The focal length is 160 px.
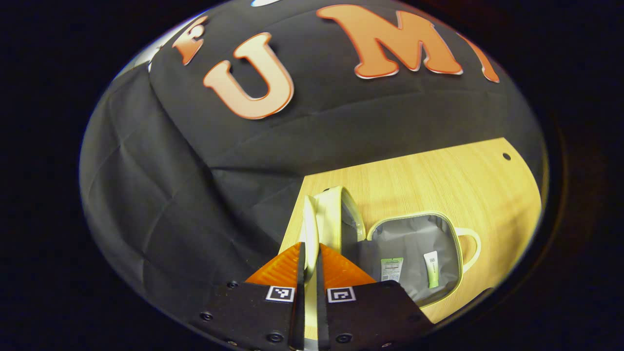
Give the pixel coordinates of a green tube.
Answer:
(431, 268)

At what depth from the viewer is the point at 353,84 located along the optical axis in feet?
1.180

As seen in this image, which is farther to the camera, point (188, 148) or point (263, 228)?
point (263, 228)

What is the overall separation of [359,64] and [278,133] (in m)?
0.390

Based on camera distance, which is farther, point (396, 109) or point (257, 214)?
point (257, 214)

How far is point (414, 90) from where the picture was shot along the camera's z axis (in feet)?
1.071

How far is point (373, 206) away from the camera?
1.670 ft

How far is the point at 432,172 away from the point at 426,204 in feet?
0.578

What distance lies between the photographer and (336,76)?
1.146 ft

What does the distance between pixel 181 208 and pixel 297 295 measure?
2.513 feet

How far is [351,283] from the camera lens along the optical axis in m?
0.075

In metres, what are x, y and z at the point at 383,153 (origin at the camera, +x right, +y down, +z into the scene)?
(0.296, -0.113, 0.582)

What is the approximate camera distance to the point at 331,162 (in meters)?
0.666

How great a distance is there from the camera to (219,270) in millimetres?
613

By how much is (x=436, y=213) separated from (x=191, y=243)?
3.220 ft

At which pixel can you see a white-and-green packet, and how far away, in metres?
[392, 269], 0.300 metres

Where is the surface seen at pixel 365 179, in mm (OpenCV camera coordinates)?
(227, 4, 624)

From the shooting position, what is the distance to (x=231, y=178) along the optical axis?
0.745m

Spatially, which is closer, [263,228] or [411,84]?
[411,84]

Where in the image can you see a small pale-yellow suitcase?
(458, 273)
